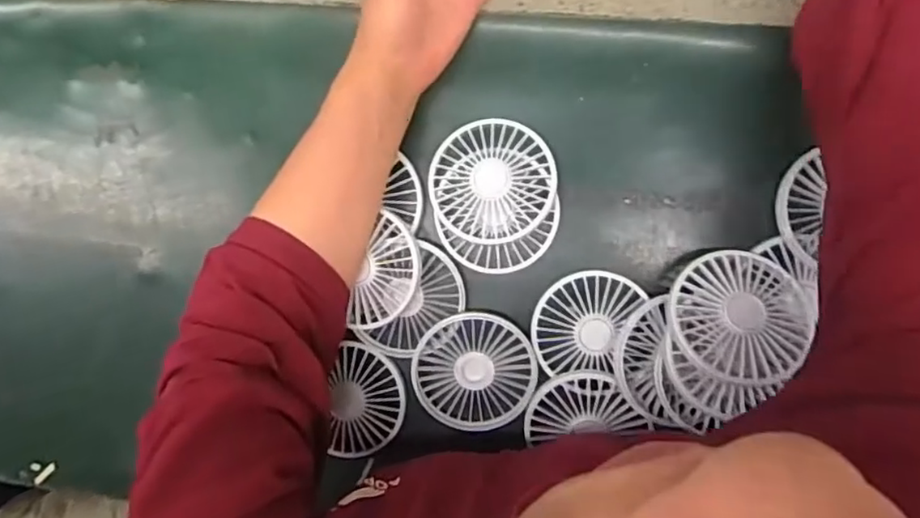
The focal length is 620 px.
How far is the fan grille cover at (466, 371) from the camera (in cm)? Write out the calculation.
Endpoints: (410, 371), (538, 371)
True size ~ 9.4 cm
Size in pixels = 538 - 410 = 128 px
Distance = focal length * true size / size in pixels = 620 * 9.4 / 128 = 45.5 cm
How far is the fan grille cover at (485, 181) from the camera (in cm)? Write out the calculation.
Endpoints: (427, 181), (557, 181)
True size ~ 9.1 cm
Size in pixels = 557 - 427 = 130 px
Distance = focal length * true size / size in pixels = 620 * 9.1 / 130 = 43.4 cm
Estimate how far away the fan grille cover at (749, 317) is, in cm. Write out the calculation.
Endpoints: (666, 314), (814, 314)
True size ~ 9.5 cm
Size in pixels = 814 - 666 = 148 px
Distance = focal length * true size / size in pixels = 620 * 9.5 / 148 = 39.8 cm
